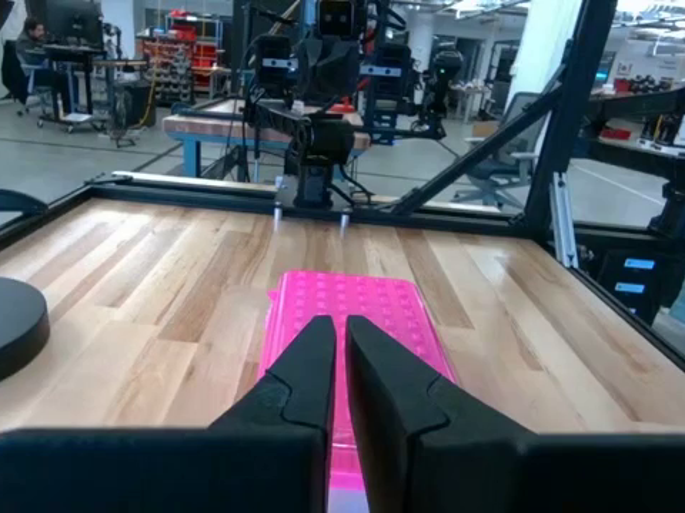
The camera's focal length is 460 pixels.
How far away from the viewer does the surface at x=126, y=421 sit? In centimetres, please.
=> About 30.9 centimetres.
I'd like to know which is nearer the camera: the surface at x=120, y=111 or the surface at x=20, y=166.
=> The surface at x=20, y=166.
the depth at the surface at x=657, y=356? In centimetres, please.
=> About 48.3 centimetres.
